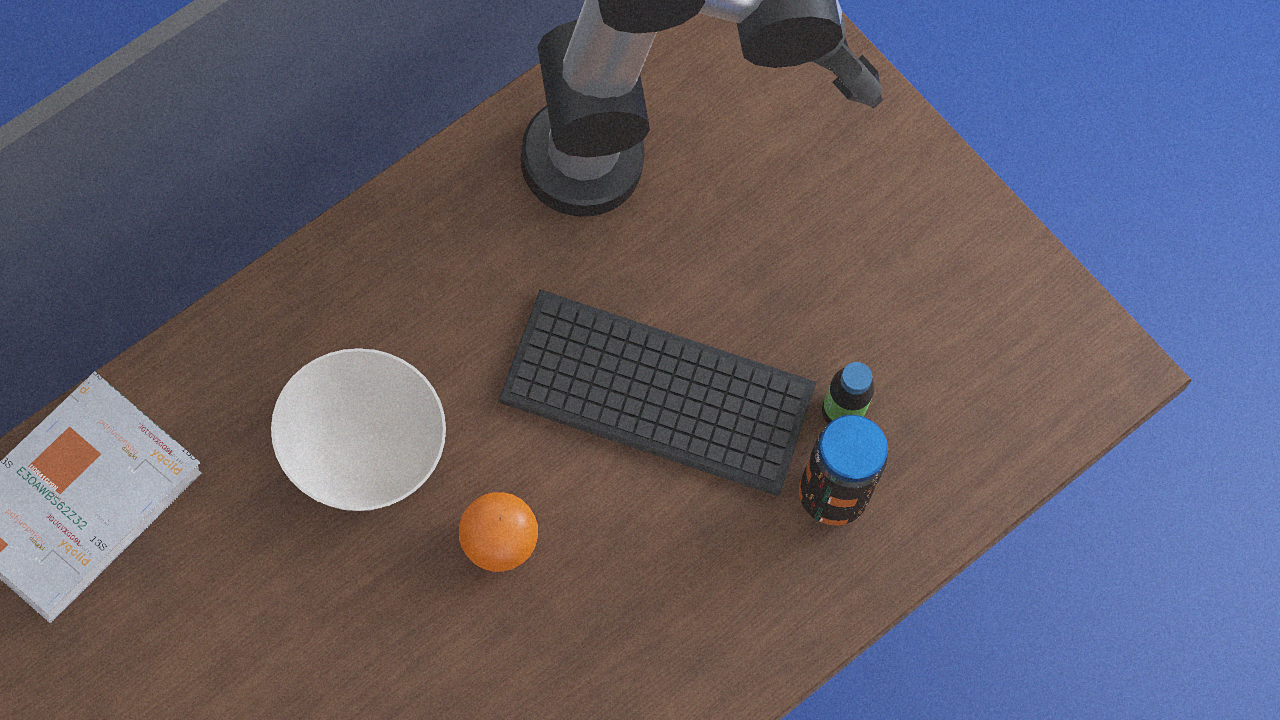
Tell me how much more distant point <979, 44> is than the jar at <843, 470>.
(A) 2.1 feet (B) 4.4 feet

(B) 4.4 feet

How far is the keyboard at <658, 392> from me, looking through this camera?
(A) 20.6 feet (B) 9.8 feet (C) 4.6 feet

(B) 9.8 feet

How far back from the lens is the bottle at <849, 392>?
(A) 6.6 feet (B) 9.6 feet

(B) 9.6 feet

